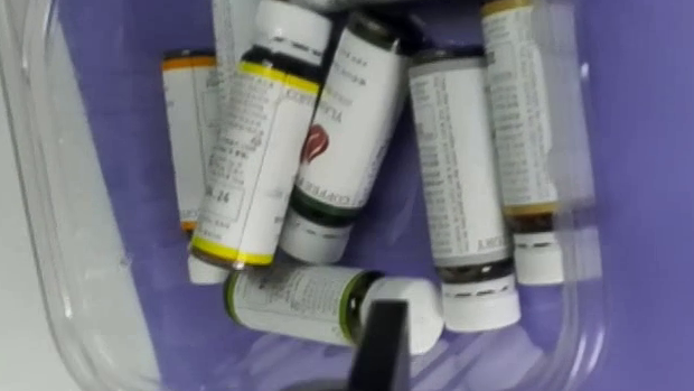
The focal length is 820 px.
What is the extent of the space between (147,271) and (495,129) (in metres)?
0.17

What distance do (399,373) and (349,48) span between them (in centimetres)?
13.1

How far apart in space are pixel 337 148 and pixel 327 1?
0.142ft

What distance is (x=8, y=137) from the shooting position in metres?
0.38

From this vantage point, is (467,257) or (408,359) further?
(467,257)

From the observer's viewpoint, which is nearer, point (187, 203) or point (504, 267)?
point (504, 267)

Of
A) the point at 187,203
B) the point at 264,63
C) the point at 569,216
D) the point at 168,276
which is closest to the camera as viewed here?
the point at 569,216

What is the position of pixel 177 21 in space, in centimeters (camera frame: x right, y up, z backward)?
(-5.9, 6.2, -31.3)

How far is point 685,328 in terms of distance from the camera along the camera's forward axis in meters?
0.21

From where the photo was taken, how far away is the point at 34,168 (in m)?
0.35

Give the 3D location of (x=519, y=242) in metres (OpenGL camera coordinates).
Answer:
(0.047, -0.013, -0.219)

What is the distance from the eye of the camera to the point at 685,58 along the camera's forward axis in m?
0.21

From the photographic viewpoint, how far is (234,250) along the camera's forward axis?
0.25m

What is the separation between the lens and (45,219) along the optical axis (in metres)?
0.34

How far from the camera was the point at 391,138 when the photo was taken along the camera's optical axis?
0.854 ft

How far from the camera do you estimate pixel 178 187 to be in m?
0.29

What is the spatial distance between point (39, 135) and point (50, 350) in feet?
0.32

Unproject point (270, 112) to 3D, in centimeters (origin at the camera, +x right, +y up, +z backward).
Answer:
(-2.1, 2.4, -24.6)

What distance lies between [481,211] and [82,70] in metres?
0.20

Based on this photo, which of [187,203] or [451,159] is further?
[187,203]

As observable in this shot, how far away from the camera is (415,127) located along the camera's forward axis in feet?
0.84

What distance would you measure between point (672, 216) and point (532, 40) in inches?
2.38

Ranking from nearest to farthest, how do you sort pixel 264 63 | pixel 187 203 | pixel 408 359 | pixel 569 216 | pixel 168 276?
pixel 408 359 → pixel 569 216 → pixel 264 63 → pixel 187 203 → pixel 168 276
